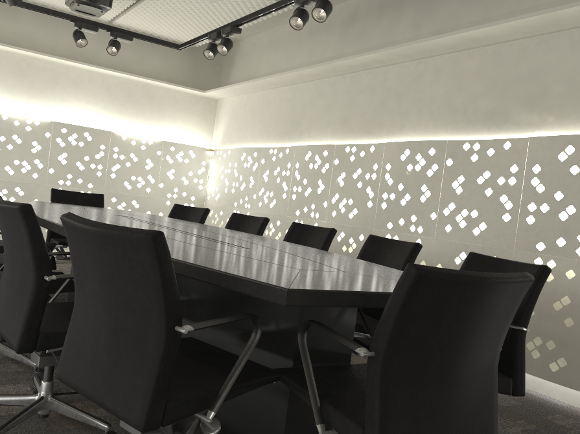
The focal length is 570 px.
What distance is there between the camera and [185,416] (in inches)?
52.3

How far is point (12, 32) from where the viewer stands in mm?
5633

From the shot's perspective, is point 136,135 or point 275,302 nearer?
point 275,302

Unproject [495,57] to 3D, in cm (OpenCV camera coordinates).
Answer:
(129, -100, 364)

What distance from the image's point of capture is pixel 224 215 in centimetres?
632

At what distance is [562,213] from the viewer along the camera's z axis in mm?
3174

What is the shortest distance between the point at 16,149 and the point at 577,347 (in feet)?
16.8

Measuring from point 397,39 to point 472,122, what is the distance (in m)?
1.05

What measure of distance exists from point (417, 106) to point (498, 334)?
2949mm

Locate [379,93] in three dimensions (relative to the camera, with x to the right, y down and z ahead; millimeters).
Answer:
(698, -967, 4509)

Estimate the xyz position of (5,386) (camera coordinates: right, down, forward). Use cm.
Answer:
(-112, 67, 223)

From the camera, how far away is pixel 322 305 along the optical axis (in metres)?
1.37

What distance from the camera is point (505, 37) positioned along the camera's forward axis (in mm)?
3493

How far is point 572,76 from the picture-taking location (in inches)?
126

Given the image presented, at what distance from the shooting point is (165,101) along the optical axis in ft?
21.5

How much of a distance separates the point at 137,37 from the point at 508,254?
330 cm

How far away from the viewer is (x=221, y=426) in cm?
188

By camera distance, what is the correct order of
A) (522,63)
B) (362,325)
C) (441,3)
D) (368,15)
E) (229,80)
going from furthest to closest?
1. (229,80)
2. (368,15)
3. (441,3)
4. (522,63)
5. (362,325)

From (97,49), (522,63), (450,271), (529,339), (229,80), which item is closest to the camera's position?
(450,271)

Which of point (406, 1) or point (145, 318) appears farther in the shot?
point (406, 1)

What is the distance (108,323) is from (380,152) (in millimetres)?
3262

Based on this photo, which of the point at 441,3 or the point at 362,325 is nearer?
the point at 362,325

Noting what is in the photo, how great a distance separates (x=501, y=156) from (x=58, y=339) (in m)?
2.72
